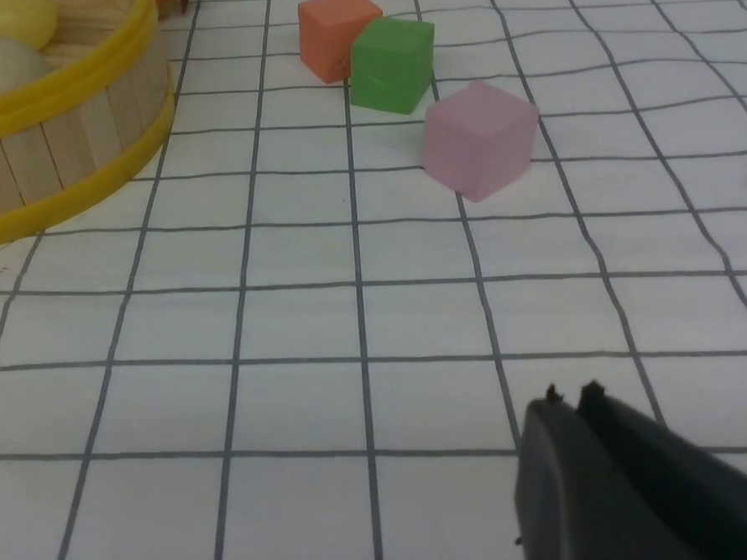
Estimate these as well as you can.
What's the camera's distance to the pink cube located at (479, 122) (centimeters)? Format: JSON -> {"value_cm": 33.5}
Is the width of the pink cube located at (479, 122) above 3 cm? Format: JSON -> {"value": true}
